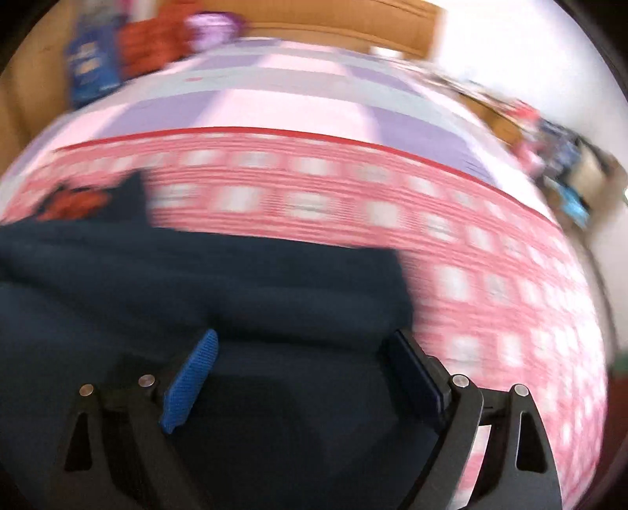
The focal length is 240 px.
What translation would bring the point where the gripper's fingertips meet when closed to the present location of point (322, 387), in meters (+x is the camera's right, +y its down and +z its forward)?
(0.007, 0.034, -0.003)

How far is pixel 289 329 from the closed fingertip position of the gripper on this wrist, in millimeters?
20

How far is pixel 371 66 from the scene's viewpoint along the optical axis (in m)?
0.853

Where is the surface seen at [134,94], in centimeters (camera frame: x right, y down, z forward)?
(-57.8, -56.5, 48.8)

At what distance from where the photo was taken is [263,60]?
0.693 m

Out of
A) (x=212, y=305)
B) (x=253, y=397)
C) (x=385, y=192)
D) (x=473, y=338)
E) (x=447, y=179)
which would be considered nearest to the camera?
(x=253, y=397)

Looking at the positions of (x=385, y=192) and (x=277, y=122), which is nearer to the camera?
(x=385, y=192)

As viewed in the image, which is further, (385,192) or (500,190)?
(500,190)

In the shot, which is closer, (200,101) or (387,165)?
(387,165)

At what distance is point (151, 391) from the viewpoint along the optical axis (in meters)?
0.060

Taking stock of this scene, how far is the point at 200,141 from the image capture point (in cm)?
30.7

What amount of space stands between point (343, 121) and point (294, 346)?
421 millimetres

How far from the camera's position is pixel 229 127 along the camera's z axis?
0.339 m

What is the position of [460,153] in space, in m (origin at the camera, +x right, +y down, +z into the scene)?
(0.358, -0.263, 0.444)

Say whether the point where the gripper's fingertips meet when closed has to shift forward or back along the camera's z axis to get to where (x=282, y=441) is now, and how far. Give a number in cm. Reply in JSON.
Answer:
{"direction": "back", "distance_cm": 2.3}

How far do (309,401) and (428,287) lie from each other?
0.167m

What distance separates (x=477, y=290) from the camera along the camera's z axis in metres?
0.232

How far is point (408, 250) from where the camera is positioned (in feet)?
0.802

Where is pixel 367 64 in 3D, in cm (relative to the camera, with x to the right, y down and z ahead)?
(28.8, -97.0, 85.1)

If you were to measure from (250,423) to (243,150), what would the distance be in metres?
0.314

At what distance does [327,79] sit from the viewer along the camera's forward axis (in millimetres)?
583

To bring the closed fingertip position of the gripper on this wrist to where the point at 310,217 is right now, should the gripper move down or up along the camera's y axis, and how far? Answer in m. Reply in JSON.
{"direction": "up", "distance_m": 0.085}

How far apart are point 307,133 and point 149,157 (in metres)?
0.251

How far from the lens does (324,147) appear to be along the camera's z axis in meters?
0.327

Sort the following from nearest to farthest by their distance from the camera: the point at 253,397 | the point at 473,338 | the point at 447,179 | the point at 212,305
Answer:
the point at 253,397, the point at 212,305, the point at 473,338, the point at 447,179

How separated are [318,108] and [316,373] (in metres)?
0.487

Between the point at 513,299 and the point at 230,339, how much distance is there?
1.099 feet
